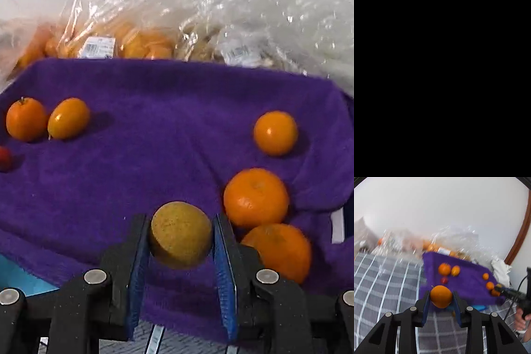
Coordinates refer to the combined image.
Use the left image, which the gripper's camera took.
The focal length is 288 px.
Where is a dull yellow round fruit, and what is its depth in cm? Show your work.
Pixel: (181, 241)
Opposite edges: (181, 201), (181, 269)
Apparent span = 269 - 201 = 68 px
Physical span ≈ 2.7 cm
Depth = focal length · physical span / apparent span = 288 · 2.7 / 68 = 11.4 cm
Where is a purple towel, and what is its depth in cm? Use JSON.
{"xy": [128, 167], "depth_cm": 22.0}
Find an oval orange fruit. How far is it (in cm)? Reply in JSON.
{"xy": [67, 118], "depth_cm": 23.6}
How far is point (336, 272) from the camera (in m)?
0.128
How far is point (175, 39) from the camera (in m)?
0.330
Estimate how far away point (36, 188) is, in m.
0.211
